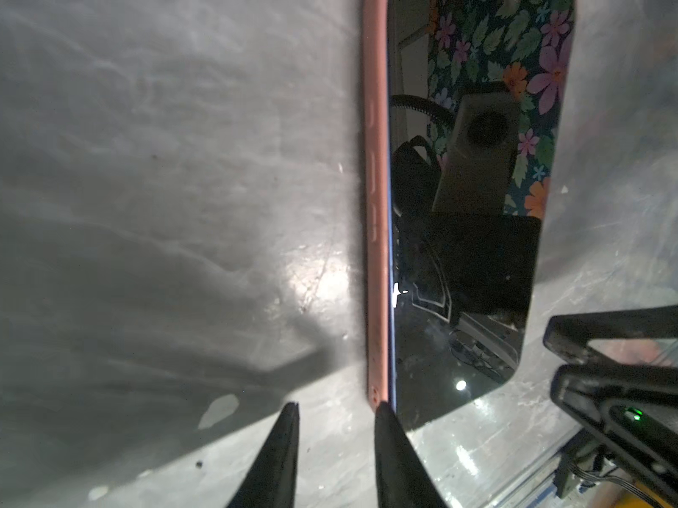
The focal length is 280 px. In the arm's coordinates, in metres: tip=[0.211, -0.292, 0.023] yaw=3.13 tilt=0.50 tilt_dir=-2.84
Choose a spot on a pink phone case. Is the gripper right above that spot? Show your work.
Pink phone case: pixel (376, 220)
Going straight down, the gripper lands at: (318, 390)
Error right in the image ≈ 0.018 m
Error up in the image ≈ 0.060 m
Image right, in the arm's axes = (cos(yaw), sin(yaw)) = (cos(3.13), sin(3.13)) = (-1.000, 0.012)
Image up, in the arm's axes = (-sin(yaw), cos(yaw)) = (-0.012, -1.000)
Move = error right × image right + error up × image up = 0.018 × (-1.000, 0.012) + 0.060 × (-0.012, -1.000) = (-0.019, -0.060) m
Goal = tip + move = (0.211, -0.292) + (-0.019, -0.060) = (0.192, -0.352) m
Length of the move = √((-0.019)² + (-0.060)²) = 0.063 m
Lined up (within 0.02 m)? 0.063 ≥ 0.02, so no
